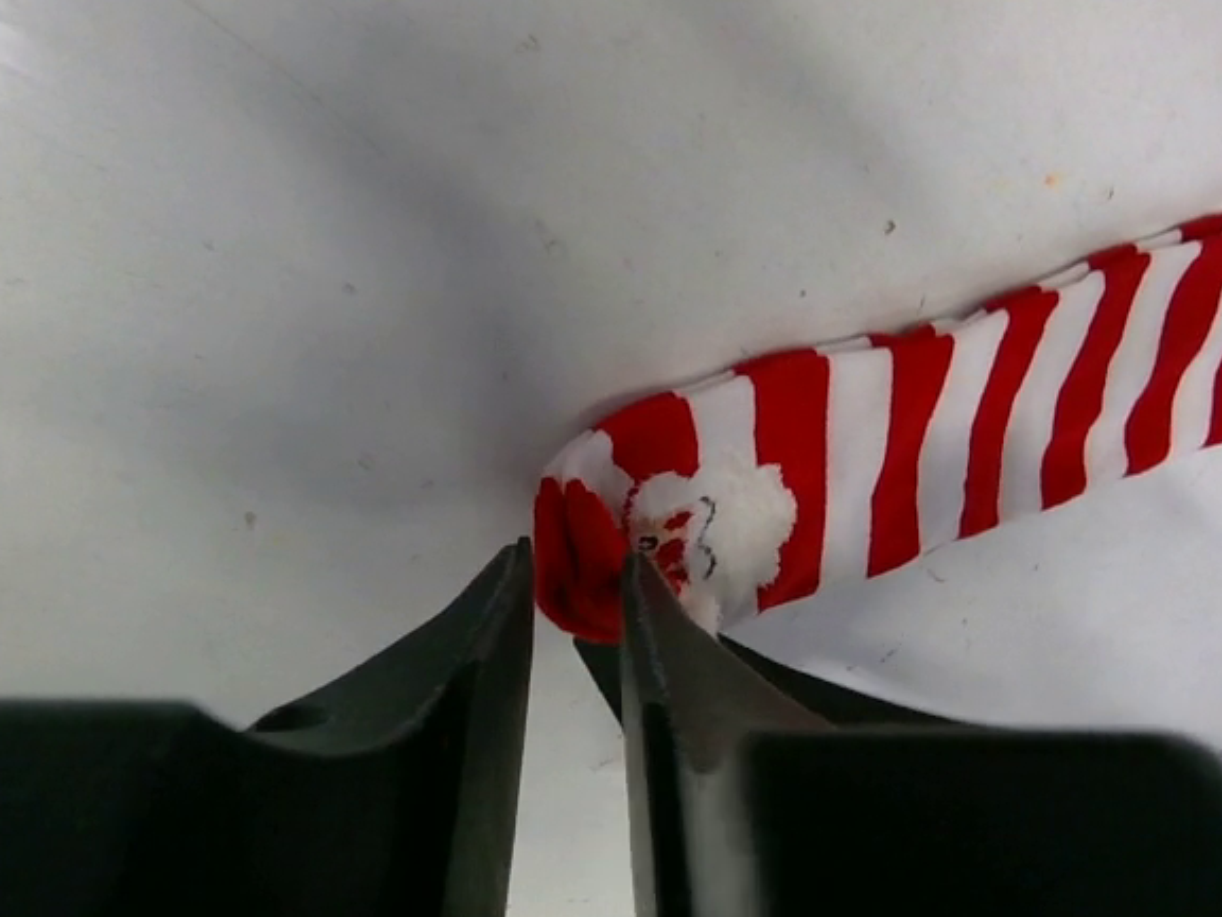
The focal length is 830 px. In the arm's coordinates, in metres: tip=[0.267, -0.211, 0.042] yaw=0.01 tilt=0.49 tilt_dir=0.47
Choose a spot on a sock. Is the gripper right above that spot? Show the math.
Sock: at (786, 476)
Spot straight below the gripper: (512, 457)
Offset right in the image ≈ 0.063 m
Offset up in the image ≈ -0.018 m
Image right, in the arm's axes = (cos(yaw), sin(yaw)) = (cos(0.01), sin(0.01)) = (1.000, 0.010)
Image up, in the arm's axes = (-sin(yaw), cos(yaw)) = (-0.010, 1.000)
Move = offset right * image right + offset up * image up = 0.063 * (1.000, 0.010) + (-0.018) * (-0.010, 1.000) = (0.063, -0.017) m
New position = tip + move = (0.267, -0.211) + (0.063, -0.017) = (0.330, -0.228) m
Distance to move = sqrt(0.063^2 + (-0.017)^2) = 0.065 m
Lined up (within 0.02 m)? 0.065 >= 0.02, so no
